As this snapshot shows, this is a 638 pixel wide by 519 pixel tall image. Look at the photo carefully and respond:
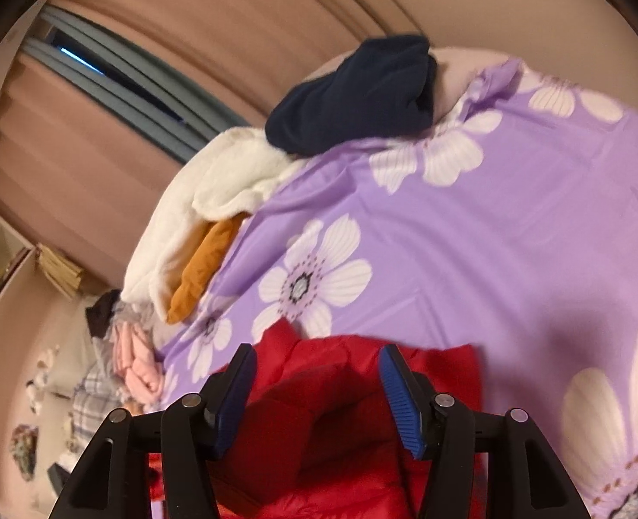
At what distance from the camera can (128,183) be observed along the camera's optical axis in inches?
42.17

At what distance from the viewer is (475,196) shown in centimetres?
24.0

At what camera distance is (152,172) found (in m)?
1.083

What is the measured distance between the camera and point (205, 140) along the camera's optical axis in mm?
1064

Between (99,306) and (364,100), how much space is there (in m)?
1.710

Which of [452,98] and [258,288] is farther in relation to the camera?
[258,288]

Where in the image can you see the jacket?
(343,481)

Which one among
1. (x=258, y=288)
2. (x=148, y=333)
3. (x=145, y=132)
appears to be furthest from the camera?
(x=145, y=132)

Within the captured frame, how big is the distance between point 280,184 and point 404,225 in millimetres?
233

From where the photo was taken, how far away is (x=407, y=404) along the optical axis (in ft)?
0.239

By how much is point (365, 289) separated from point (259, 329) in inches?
8.15

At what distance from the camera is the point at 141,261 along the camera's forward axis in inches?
21.49

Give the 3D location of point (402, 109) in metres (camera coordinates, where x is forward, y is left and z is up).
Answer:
(0.303, -0.110, 0.203)

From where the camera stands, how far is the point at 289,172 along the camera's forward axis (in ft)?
1.446

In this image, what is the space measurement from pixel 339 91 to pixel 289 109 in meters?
0.111

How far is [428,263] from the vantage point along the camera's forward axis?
244mm

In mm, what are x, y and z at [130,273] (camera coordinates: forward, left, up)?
(558, 484, -25)

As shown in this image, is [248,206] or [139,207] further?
[139,207]
